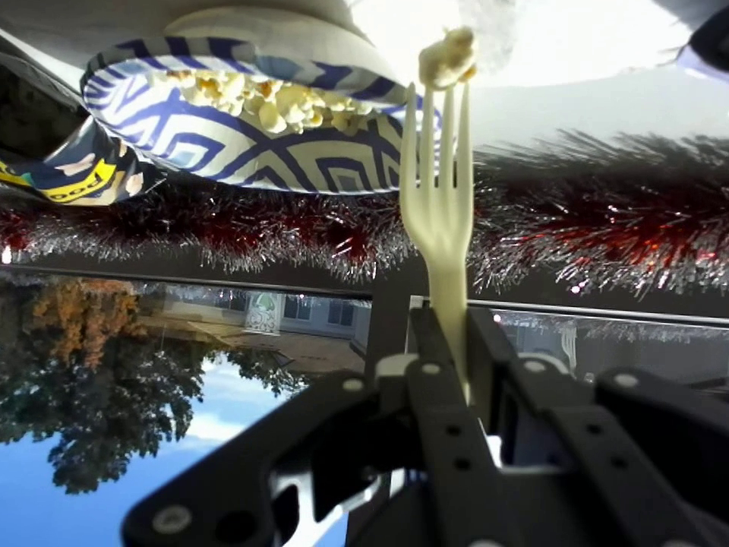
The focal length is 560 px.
Q1. What's the camera depth reading for the patterned bowl seen at (318, 164)?
A1. 27.8 cm

Q2. How far does the camera sit from the fork seen at (440, 216)?
A2. 16.3 cm

Q3. depth from camera for point (246, 105)
A3. 24.4 cm

